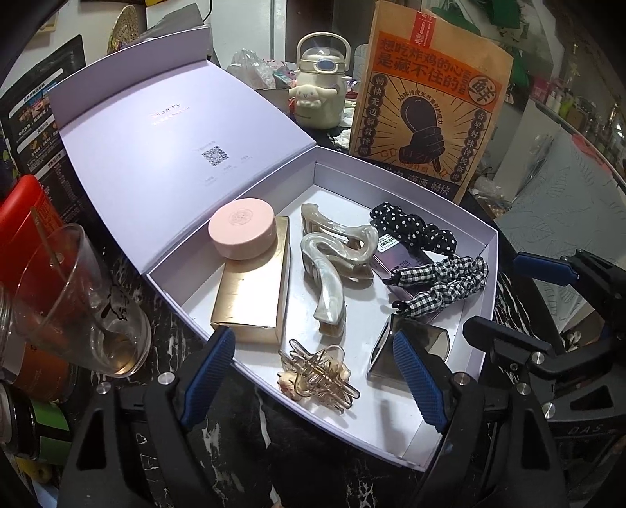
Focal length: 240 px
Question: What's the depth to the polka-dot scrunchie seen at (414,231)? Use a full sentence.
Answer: Looking through the camera, the polka-dot scrunchie seen at (414,231) is about 200 millimeters away.

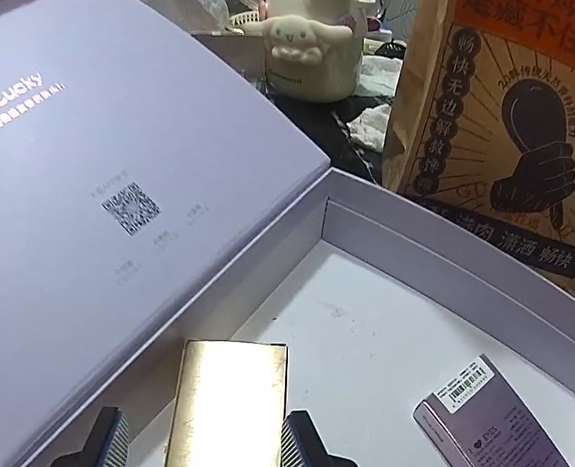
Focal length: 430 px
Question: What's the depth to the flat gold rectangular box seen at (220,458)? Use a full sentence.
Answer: Looking through the camera, the flat gold rectangular box seen at (220,458) is about 140 millimeters away.

